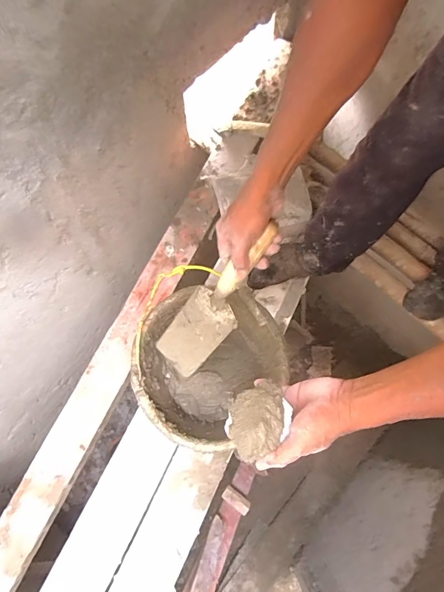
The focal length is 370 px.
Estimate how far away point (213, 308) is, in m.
0.55
